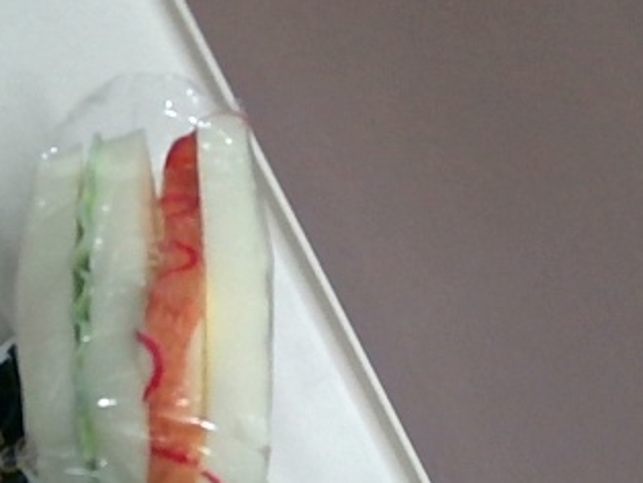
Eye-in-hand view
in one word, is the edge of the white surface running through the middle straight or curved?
straight
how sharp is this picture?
it's a bit soft and grainy, with little fine detail.
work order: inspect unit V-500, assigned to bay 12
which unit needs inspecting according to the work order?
unit V-500
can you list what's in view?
a wrapped sandwich, a white surface, a greyish-brown area and something dark at the left edge
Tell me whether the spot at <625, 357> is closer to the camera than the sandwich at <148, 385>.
no
